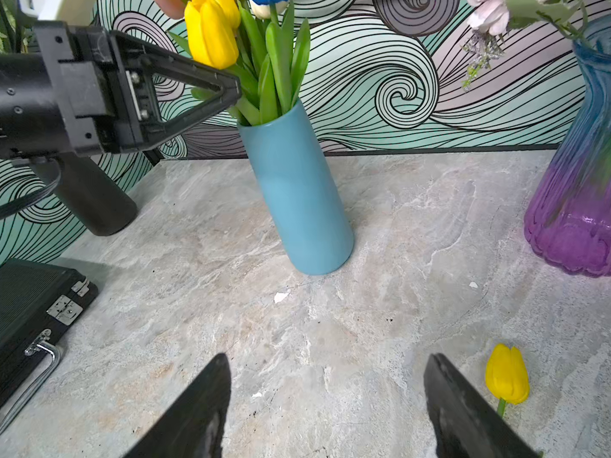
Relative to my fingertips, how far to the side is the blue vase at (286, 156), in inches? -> 1.6 inches left
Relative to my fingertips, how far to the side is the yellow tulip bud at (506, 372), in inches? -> 6.4 inches right
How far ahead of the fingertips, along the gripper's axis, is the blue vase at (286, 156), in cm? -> 22.0 centimetres
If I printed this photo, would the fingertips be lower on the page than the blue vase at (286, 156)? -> yes
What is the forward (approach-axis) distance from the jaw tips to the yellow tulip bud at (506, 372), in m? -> 0.109 metres
